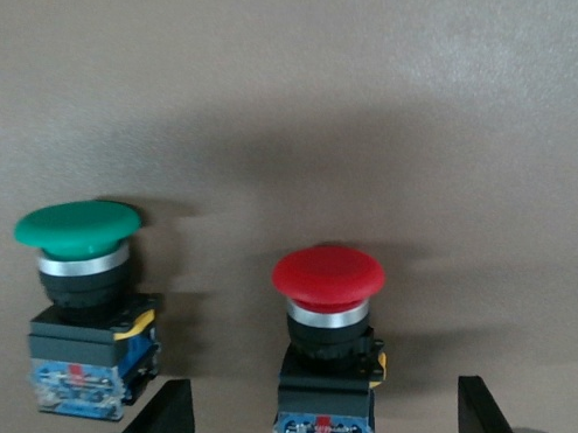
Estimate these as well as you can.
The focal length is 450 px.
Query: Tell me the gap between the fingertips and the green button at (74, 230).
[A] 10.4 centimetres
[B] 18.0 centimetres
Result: [A] 10.4 centimetres
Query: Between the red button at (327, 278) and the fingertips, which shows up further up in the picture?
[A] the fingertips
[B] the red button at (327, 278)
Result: [B] the red button at (327, 278)
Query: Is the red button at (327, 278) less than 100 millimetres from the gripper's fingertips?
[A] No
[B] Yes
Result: [B] Yes
